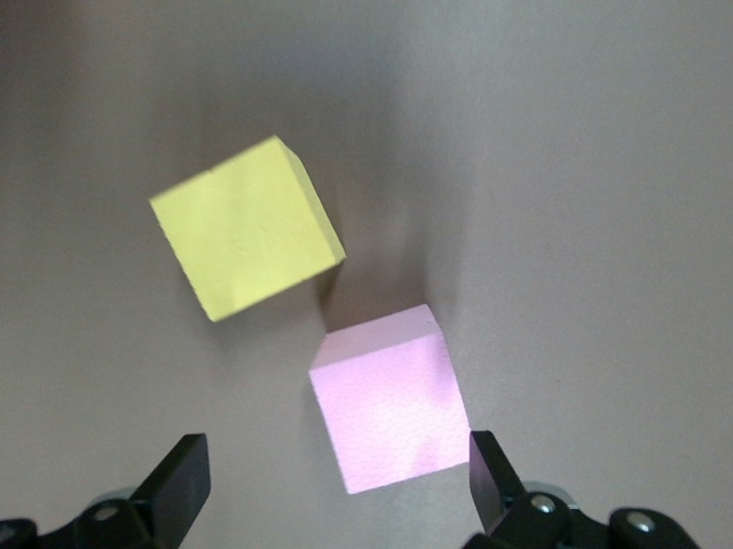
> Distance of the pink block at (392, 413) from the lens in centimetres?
Close to 18.9 cm.
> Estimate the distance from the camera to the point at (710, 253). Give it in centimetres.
24.3 cm.
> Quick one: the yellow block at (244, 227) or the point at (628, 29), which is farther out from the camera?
Probably the point at (628, 29).
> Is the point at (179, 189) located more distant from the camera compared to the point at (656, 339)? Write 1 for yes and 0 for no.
0
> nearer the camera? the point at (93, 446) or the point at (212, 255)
The point at (212, 255), I think.
